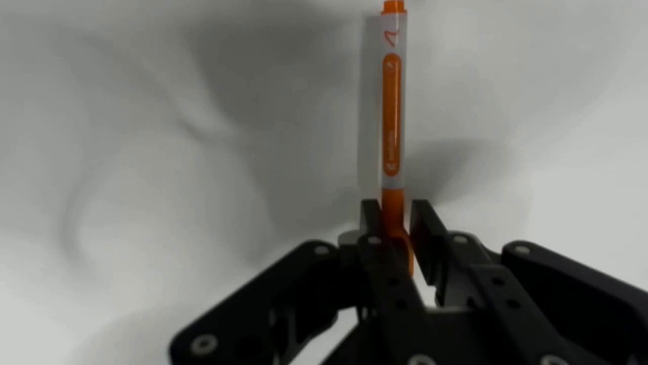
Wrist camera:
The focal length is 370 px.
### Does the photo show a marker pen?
Yes.

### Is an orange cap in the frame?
Yes.

